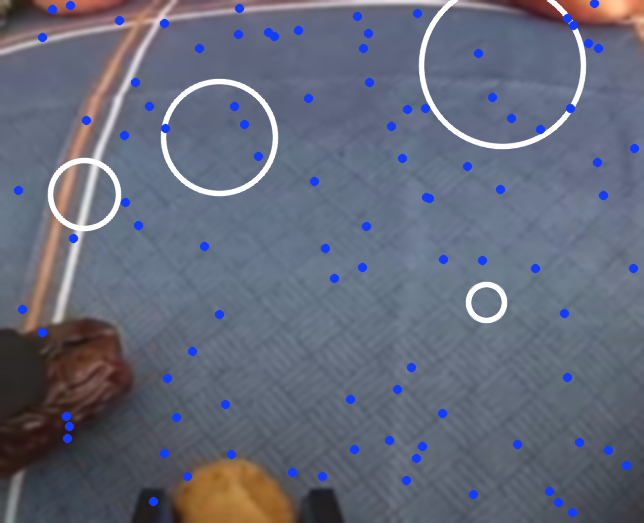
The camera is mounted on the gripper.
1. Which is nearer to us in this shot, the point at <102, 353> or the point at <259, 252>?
That's the point at <102, 353>.
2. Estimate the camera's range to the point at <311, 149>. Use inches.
Somewhere near 7.3 inches.
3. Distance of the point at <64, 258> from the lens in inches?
The point at <64, 258> sits about 7.1 inches away.
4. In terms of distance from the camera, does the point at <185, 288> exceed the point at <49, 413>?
Yes
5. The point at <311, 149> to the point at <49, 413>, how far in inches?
Best guess: 4.2 inches.
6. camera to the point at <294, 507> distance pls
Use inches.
The camera is 5.2 inches from the point at <294, 507>.
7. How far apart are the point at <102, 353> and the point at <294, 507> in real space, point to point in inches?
About 2.3 inches, straight-line.
